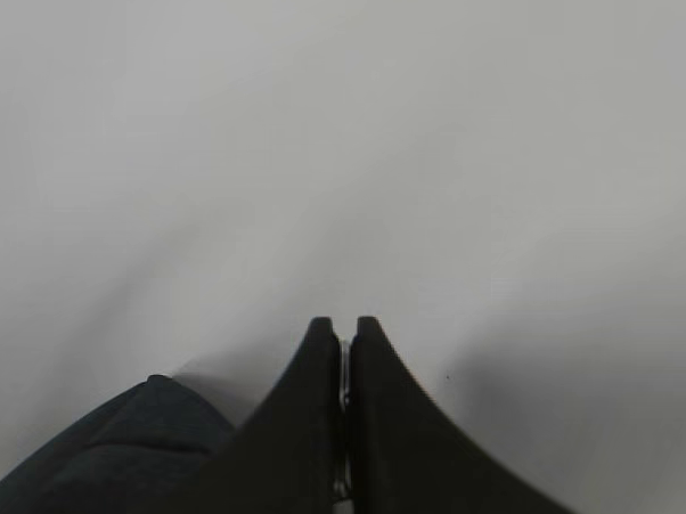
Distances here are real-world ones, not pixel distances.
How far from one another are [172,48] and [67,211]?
0.095 m

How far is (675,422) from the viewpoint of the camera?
7.39 inches

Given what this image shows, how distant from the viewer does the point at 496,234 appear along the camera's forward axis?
216 millimetres

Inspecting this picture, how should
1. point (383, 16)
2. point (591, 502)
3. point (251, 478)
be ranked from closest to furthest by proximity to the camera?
point (251, 478), point (591, 502), point (383, 16)

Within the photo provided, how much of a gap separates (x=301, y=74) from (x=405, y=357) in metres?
0.136

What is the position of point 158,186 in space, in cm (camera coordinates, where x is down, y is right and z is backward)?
(-3.3, -8.5, -25.9)

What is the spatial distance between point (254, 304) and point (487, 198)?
0.342ft

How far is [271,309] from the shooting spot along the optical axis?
23.3 centimetres

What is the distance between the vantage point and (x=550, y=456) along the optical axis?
0.638ft

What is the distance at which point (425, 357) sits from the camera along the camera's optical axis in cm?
21.3

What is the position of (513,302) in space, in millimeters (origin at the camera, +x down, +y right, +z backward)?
(17, 63, -209)

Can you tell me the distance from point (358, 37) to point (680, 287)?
167 millimetres

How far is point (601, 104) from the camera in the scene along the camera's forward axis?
0.216 m

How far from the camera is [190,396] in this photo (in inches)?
9.02

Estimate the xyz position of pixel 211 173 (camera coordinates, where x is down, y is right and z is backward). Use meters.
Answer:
(-0.038, -0.060, -0.254)

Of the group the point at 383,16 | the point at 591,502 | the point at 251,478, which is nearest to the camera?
the point at 251,478

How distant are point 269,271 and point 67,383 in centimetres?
10.2

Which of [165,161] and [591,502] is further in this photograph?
[165,161]

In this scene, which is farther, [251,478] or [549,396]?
[549,396]

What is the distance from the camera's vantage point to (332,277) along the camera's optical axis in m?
0.230

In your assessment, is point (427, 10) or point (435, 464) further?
point (427, 10)

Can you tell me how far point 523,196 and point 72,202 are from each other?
0.677 ft

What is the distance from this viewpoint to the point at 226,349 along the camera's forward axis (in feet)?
0.767
